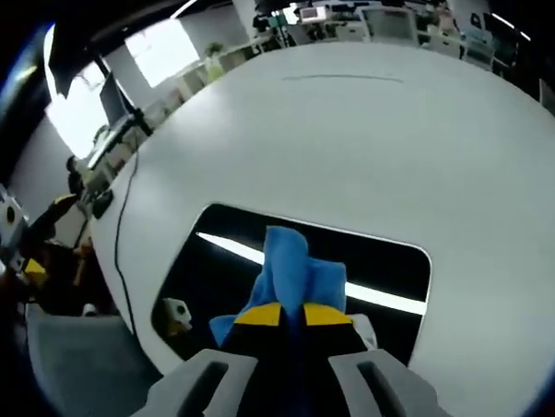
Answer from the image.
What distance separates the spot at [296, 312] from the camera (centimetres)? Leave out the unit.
9.5
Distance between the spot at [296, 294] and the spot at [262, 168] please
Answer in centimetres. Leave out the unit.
15.9
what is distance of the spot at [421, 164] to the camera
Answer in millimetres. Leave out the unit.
159
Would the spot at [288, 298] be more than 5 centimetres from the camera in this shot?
yep
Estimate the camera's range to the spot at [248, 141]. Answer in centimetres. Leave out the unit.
27.3
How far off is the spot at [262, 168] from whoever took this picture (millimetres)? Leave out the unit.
226
